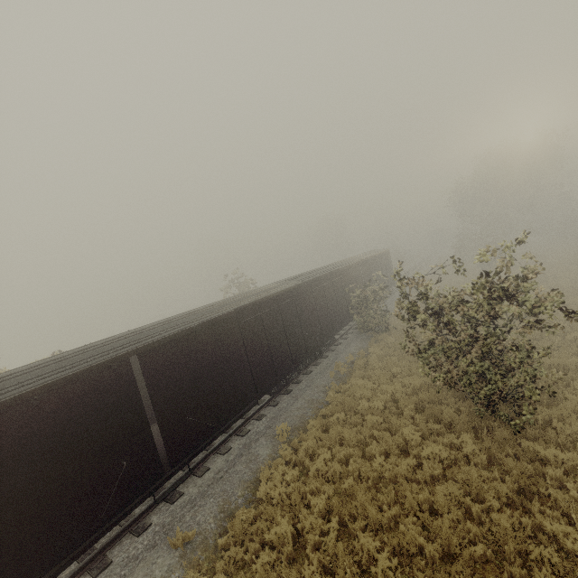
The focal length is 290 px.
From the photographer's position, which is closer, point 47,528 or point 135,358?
point 47,528

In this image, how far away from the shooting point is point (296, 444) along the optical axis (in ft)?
33.6

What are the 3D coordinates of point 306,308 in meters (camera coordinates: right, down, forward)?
(0.91, 1.00, 14.91)

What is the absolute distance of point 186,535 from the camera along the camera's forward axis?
7195 millimetres

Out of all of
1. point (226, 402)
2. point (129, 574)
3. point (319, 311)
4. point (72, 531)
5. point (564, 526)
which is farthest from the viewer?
point (319, 311)

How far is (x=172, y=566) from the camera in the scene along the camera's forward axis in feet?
22.2

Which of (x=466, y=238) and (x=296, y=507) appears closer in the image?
(x=296, y=507)

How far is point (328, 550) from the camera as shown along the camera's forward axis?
6492 mm

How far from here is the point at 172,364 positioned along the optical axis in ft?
27.6

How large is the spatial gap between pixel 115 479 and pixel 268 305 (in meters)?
7.49

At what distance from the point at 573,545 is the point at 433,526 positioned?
2351 mm

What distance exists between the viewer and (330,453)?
990cm

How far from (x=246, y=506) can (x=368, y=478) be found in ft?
11.7

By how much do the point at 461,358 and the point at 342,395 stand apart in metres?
5.59

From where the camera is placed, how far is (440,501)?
22.5 feet

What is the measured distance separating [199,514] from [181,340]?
188 inches

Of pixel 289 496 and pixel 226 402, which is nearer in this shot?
pixel 289 496

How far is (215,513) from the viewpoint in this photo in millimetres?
7945

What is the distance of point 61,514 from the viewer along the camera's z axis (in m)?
5.93

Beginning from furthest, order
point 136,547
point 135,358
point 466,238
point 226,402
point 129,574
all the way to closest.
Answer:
point 466,238, point 135,358, point 226,402, point 136,547, point 129,574

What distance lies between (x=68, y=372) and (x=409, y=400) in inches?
421
